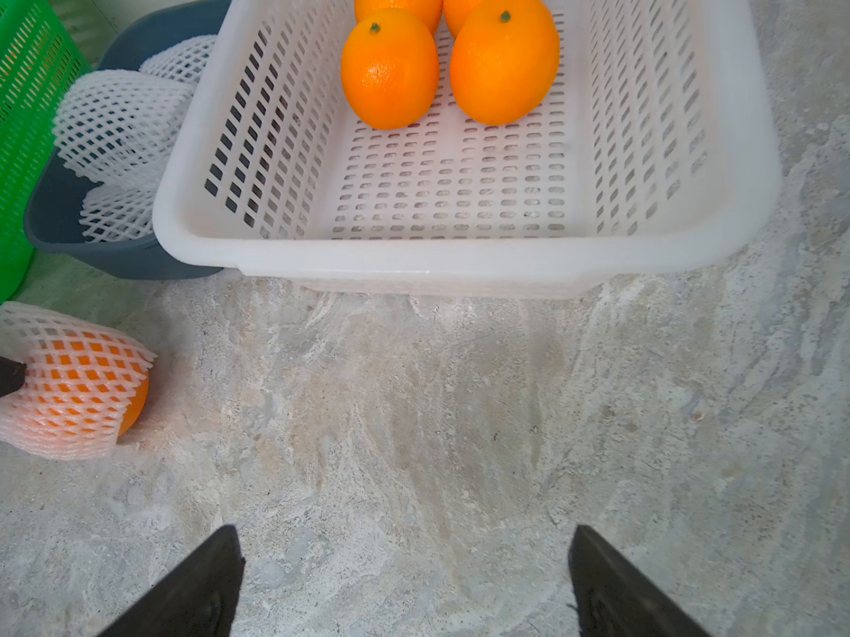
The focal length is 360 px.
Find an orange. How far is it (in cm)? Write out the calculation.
Pixel: (506, 58)
Opposite edges: (450, 62), (559, 62)
Apparent size = 559 − 450 = 109 px
True size ≈ 7.4 cm
Depth = focal length × true size / apparent size = 360 × 7.4 / 109 = 24.4 cm
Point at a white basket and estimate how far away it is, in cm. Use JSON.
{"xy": [633, 178], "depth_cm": 19.3}
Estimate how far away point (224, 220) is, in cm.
21.0
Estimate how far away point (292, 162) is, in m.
0.263
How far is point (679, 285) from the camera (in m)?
0.221
